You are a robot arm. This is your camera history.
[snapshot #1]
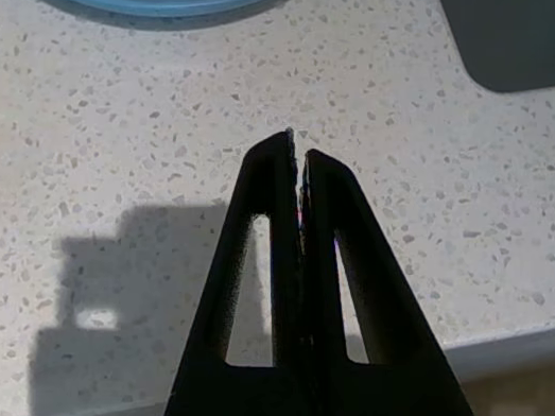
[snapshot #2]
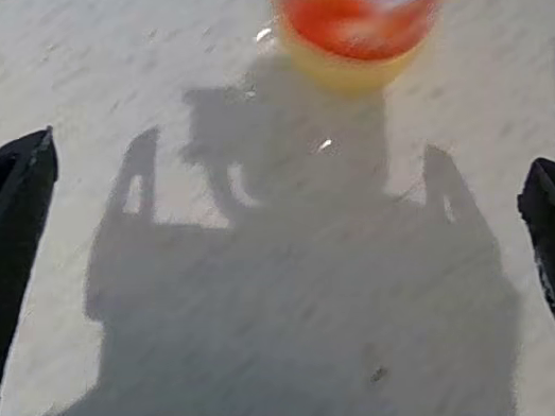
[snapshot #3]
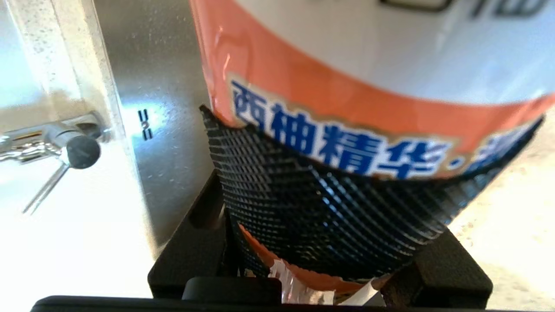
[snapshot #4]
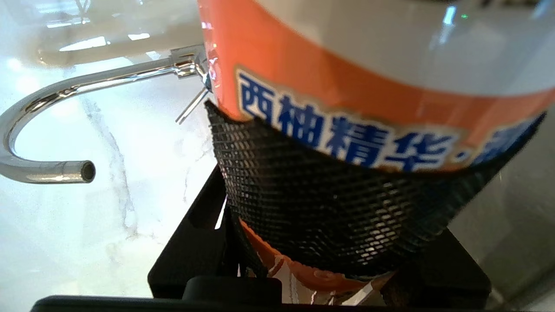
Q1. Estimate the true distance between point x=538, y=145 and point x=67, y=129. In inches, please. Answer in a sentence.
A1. It's about 26.7 in.

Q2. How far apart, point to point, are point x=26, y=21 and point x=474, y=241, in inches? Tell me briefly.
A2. About 27.6 in.

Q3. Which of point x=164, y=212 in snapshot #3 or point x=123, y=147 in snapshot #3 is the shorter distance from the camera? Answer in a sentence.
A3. That's point x=123, y=147 in snapshot #3.

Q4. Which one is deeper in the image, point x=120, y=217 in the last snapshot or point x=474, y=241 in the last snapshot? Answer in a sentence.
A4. I think point x=120, y=217 in the last snapshot.

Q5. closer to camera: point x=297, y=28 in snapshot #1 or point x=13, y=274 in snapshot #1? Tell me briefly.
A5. Going with point x=13, y=274 in snapshot #1.

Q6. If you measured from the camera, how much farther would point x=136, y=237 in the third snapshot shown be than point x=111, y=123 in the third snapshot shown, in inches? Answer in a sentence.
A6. Point x=136, y=237 in the third snapshot shown is 4.6 in farther back.

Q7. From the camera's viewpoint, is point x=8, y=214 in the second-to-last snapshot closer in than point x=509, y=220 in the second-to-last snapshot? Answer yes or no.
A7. no

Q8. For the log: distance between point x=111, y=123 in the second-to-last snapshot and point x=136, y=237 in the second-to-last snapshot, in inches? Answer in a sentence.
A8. They're about 9.2 in apart.

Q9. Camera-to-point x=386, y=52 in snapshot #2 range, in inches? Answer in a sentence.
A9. The camera is 9.2 in from point x=386, y=52 in snapshot #2.

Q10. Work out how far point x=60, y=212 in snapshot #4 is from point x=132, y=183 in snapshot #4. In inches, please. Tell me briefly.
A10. Looks like 5.9 in.

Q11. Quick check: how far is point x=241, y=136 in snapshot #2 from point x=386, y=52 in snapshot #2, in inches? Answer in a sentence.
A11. It's about 2.2 in.

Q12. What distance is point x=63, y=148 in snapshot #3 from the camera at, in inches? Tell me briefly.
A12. Somewhere near 13.7 in.

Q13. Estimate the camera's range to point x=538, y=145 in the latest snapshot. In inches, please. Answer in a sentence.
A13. Its depth is about 12.0 in.

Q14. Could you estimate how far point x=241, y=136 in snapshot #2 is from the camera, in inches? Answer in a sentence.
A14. I'd estimate 9.3 in.

